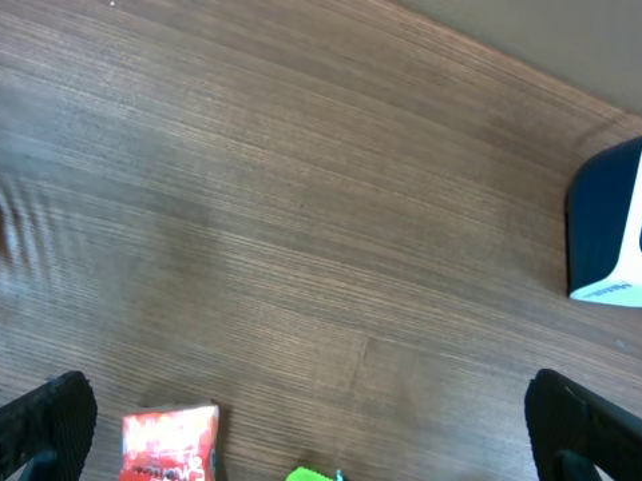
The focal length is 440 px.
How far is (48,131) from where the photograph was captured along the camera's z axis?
0.29 meters

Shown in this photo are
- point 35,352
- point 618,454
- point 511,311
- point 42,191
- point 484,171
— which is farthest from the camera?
point 484,171

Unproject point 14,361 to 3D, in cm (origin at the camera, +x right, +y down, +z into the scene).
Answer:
(-18.2, 7.2, 25.2)

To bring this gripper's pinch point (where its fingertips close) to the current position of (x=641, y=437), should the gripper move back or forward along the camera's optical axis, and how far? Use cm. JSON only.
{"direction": "back", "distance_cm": 2.9}

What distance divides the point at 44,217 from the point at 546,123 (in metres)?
0.41

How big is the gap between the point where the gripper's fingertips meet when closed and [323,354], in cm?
20.7

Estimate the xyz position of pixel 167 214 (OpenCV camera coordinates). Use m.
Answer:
(-0.105, -0.018, 0.294)

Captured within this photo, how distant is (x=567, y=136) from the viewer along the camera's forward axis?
1.296ft

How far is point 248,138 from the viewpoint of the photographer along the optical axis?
321 millimetres

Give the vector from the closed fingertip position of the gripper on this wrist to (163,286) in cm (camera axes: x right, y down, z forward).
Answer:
(-10.0, -0.4, 18.8)

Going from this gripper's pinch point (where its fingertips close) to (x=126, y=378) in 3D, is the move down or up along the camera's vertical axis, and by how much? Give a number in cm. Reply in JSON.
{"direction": "down", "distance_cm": 5.2}

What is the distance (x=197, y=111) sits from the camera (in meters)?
0.32

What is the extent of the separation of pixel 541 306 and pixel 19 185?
388 mm

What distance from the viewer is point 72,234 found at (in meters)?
0.28

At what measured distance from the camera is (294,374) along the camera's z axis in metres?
0.29

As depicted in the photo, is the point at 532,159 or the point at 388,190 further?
the point at 532,159

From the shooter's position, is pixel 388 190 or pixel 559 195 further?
pixel 559 195

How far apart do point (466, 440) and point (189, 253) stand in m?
0.23

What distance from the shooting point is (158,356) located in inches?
10.70

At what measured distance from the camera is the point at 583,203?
346 millimetres

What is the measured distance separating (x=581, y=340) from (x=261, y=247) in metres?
0.27

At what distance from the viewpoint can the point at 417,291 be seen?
0.33m

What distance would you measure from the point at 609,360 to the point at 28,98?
47.8 cm

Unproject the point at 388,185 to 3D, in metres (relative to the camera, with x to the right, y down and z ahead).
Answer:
(0.052, -0.043, 0.340)

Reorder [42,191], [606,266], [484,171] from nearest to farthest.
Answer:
[42,191], [606,266], [484,171]

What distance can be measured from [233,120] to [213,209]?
70 mm
